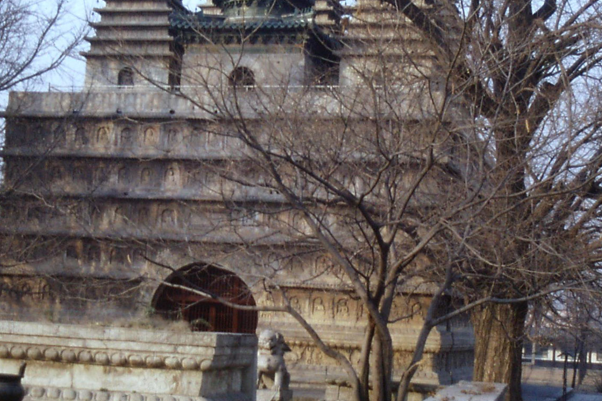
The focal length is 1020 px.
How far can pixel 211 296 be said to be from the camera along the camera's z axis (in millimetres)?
15146

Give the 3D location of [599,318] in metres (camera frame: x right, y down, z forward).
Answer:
(4.33, 1.72, 15.25)

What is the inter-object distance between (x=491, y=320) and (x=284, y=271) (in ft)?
37.1

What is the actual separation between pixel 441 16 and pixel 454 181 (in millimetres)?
2450

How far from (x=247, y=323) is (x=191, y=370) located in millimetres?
21550

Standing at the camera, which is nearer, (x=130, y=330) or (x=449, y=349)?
(x=130, y=330)

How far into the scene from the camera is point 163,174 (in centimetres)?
3114

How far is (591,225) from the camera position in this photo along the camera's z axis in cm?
1488

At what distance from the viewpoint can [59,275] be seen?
30776 millimetres

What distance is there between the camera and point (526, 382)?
46185mm

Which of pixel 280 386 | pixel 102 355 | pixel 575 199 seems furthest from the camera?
pixel 280 386

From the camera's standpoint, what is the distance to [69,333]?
435 inches

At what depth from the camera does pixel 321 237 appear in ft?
44.9

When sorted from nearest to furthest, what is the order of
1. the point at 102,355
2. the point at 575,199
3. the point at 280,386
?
the point at 102,355 → the point at 575,199 → the point at 280,386

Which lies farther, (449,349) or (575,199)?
(449,349)

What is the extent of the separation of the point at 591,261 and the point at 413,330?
15.3m

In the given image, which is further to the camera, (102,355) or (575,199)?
(575,199)

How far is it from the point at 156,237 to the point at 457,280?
1255 centimetres

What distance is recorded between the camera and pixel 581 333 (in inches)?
821

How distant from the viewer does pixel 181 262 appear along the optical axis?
1201 inches

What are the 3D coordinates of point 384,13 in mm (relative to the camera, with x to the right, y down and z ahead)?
(1325, -2969, 16302)

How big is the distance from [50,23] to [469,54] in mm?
12046

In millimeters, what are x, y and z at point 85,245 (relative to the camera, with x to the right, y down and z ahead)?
(-6649, 1405, 31036)
